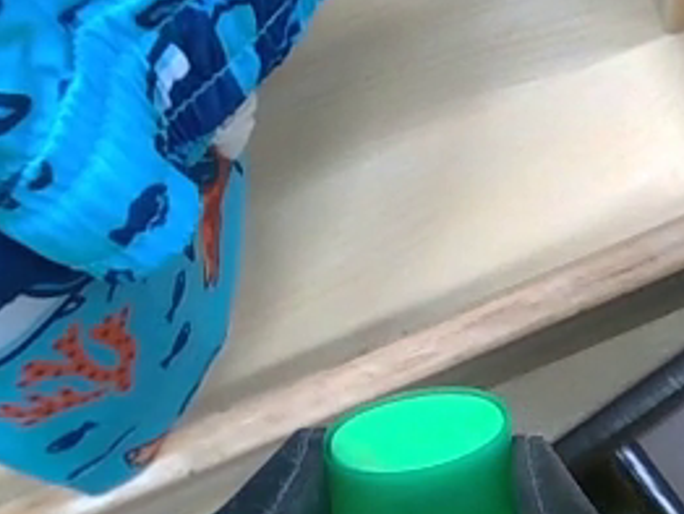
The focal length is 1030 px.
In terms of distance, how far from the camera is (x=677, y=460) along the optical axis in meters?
0.215

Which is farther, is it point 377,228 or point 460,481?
point 377,228

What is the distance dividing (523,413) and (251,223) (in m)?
0.127

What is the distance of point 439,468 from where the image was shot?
128mm

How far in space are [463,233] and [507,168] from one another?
30mm

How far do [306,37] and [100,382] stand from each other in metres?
0.190

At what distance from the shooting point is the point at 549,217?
37.0cm

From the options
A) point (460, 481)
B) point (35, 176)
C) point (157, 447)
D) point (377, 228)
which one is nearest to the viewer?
point (460, 481)

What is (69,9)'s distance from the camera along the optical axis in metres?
0.204

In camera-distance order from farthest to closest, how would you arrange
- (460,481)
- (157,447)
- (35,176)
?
(157,447)
(35,176)
(460,481)

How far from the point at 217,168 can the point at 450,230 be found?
0.310 feet

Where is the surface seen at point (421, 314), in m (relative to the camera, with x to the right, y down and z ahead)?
(0.030, 0.021, 0.372)

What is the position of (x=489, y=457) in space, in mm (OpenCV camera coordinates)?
(19, 26, 130)

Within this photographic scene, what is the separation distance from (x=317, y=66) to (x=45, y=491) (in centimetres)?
18.9

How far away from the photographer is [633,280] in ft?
1.011

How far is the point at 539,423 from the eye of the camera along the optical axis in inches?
13.95

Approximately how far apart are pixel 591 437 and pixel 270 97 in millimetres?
237

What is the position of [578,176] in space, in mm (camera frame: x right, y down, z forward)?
(87, -30, 371)

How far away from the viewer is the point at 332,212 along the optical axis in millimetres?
392

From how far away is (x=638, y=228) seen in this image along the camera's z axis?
1.180 ft

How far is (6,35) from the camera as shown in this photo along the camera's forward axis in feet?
0.608

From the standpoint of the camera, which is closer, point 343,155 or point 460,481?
point 460,481
